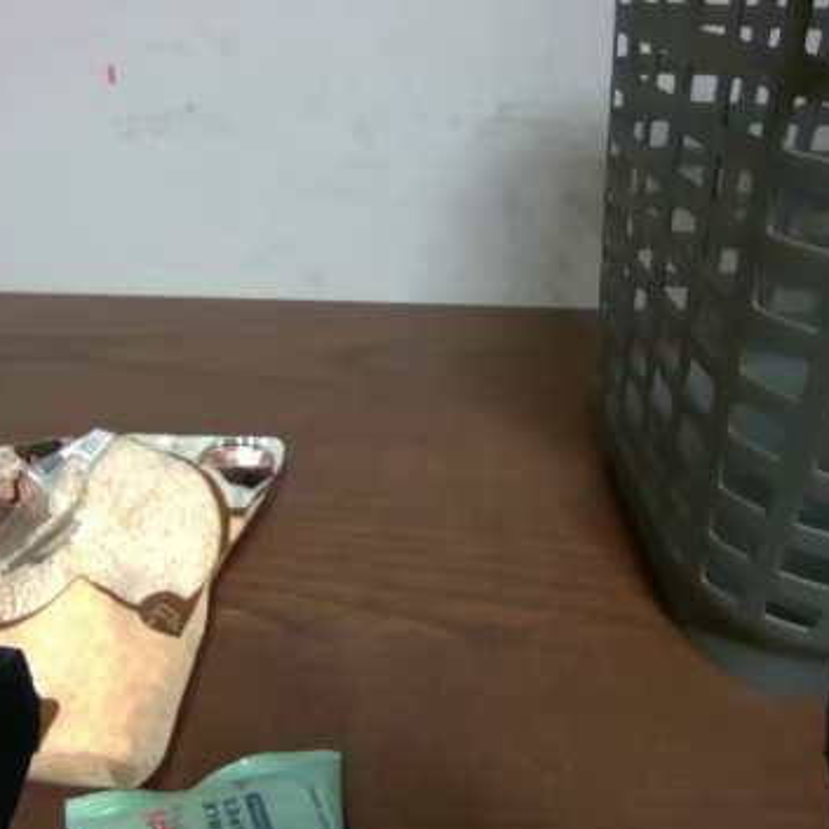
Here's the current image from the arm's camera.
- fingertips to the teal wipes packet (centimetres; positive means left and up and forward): 3.8, -12.8, 8.3
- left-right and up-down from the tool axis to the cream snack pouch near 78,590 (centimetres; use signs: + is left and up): 12.8, -12.4
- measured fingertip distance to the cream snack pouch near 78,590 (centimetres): 25.1
